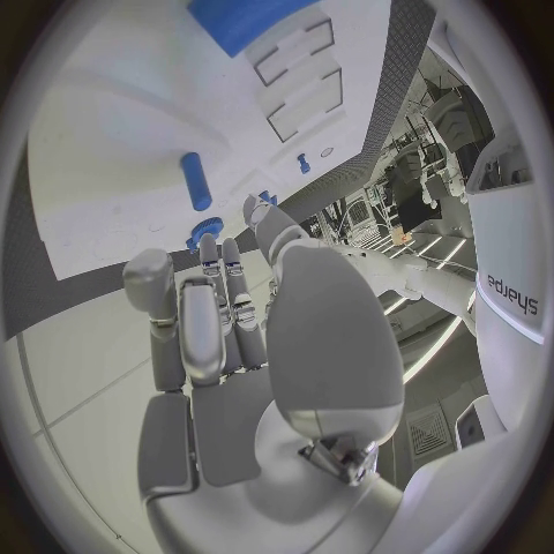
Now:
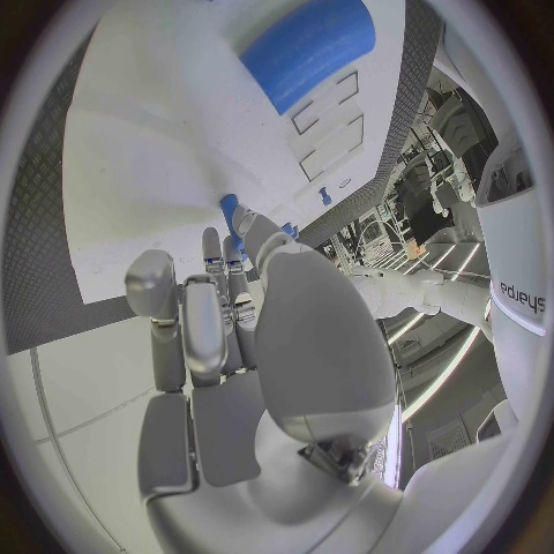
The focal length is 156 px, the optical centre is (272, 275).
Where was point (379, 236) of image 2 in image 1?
[366, 218]
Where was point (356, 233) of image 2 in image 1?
[341, 212]
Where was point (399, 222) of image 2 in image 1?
[387, 207]
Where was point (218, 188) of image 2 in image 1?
[178, 147]
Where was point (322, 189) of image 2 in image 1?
[300, 156]
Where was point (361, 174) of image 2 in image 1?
[345, 146]
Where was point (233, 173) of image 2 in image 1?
[194, 130]
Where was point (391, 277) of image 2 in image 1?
[374, 258]
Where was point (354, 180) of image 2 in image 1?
[338, 151]
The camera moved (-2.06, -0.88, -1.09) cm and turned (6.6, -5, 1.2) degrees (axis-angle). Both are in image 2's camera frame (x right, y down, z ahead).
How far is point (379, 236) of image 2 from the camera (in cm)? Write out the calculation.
Same point in image 1: (366, 218)
Lens distortion: too large to triangulate
Depth by eye ≈ 214.4 cm
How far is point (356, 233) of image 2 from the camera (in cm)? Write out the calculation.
Same point in image 1: (341, 212)
Lens distortion: too large to triangulate
Depth by eye ≈ 75.9 cm
